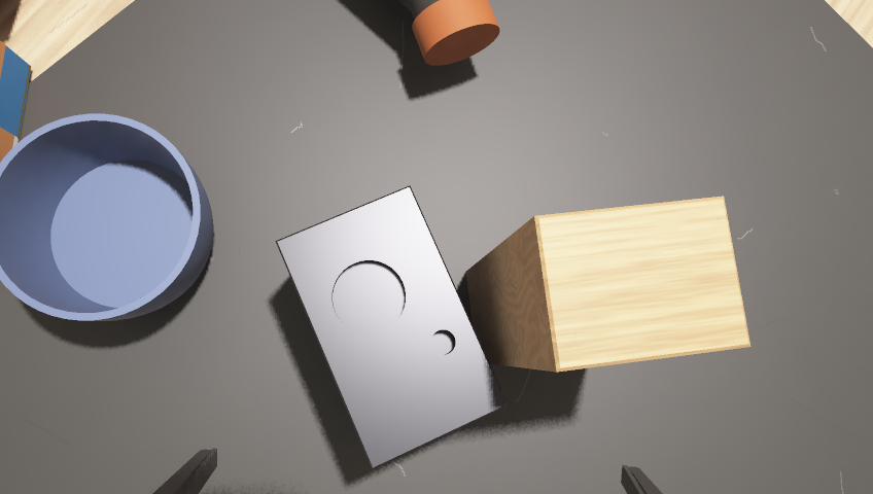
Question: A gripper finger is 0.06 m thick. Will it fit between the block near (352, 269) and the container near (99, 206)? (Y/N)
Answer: N

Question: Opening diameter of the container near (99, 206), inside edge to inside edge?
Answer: 0.06 m

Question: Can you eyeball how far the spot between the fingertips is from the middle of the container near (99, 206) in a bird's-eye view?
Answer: 0.12 m

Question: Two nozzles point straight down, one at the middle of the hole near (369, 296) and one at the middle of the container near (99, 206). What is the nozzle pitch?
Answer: 0.10 m

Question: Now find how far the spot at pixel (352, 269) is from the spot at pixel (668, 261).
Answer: 0.09 m

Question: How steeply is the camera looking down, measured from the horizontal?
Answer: 80 degrees

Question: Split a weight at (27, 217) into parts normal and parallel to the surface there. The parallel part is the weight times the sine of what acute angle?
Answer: 83 degrees

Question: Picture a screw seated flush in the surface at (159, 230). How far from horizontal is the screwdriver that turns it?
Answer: 90 degrees

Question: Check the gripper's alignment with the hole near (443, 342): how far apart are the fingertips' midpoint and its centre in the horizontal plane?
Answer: 0.03 m

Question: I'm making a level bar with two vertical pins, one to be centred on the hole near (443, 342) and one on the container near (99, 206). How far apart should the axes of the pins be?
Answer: 0.12 m

